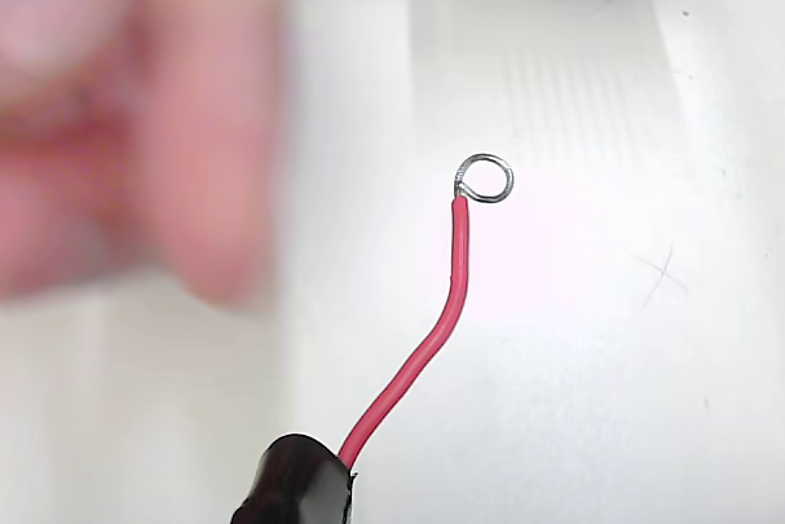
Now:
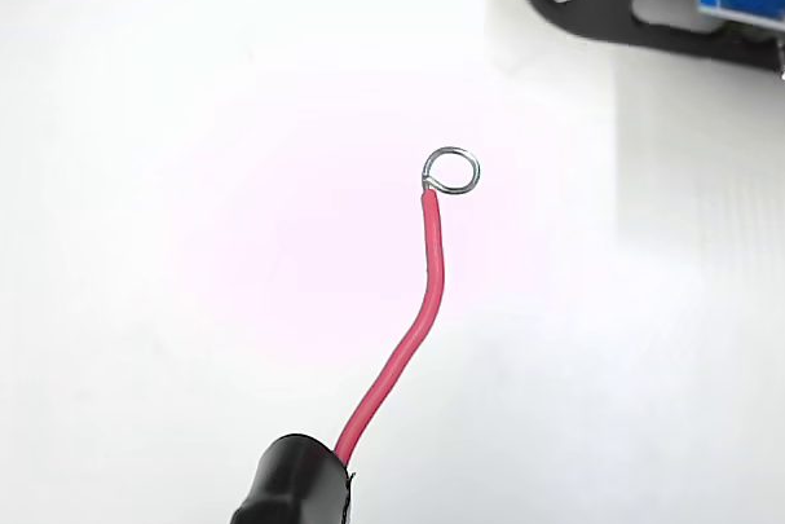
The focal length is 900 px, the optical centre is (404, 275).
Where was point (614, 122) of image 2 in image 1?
[408, 27]
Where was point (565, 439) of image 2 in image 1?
[378, 368]
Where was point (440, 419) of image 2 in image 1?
[240, 364]
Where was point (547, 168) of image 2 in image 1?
[336, 85]
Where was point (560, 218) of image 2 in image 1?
[353, 133]
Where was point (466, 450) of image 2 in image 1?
[270, 394]
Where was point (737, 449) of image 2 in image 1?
[582, 356]
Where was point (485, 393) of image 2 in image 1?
[285, 330]
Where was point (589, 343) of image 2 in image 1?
[394, 261]
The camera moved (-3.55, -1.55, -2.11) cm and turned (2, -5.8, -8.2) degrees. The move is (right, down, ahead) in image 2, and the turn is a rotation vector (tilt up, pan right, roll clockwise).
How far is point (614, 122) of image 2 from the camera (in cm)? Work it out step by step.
Same point in image 1: (408, 27)
Lens distortion: too large to triangulate
Depth ≈ 32.1 cm
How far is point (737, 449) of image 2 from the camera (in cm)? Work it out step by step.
Same point in image 1: (582, 356)
Lens distortion: too large to triangulate
Depth ≈ 25.6 cm
